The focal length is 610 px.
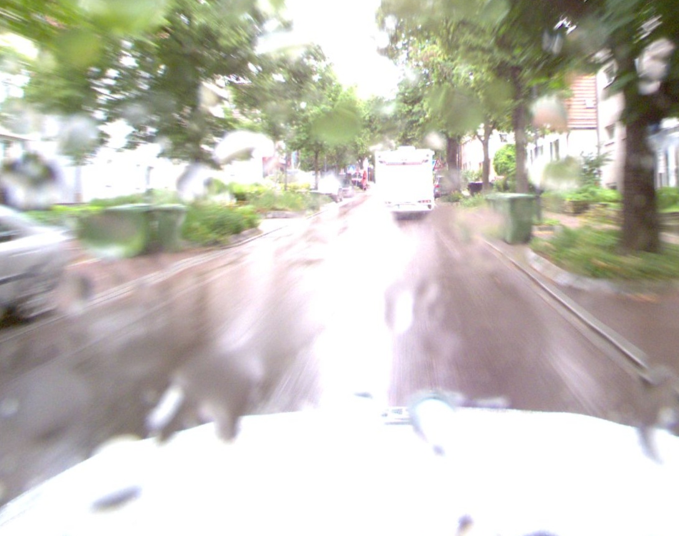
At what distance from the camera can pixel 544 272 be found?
28.9ft

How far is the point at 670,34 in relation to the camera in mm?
7814

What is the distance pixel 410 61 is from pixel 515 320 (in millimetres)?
28137

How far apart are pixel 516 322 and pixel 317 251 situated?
24.2ft

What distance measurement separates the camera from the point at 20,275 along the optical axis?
23.1 ft

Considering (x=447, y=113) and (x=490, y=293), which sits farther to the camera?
(x=447, y=113)

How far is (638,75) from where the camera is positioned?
737 centimetres

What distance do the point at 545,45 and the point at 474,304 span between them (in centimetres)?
472

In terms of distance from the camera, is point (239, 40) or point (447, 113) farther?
point (447, 113)

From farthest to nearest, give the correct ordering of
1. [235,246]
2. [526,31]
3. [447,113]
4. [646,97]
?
[447,113] → [235,246] → [526,31] → [646,97]

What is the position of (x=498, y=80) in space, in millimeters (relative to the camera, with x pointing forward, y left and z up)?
(16984, -4750, 5471)

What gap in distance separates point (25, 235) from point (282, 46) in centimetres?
1143

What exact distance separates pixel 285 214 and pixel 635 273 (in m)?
18.9

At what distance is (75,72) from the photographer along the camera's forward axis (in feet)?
47.9

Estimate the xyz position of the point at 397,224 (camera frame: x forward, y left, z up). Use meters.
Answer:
(22.76, -2.29, 1.64)

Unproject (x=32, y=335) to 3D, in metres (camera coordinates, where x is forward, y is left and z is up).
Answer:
(6.76, 3.13, -0.64)

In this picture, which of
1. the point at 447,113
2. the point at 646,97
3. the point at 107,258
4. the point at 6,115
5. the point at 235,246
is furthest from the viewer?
the point at 447,113

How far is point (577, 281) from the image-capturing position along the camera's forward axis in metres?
7.84

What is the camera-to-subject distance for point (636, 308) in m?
6.52

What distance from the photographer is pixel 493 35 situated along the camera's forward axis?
1013 centimetres

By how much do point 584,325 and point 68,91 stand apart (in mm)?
12658

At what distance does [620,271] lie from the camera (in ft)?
24.8
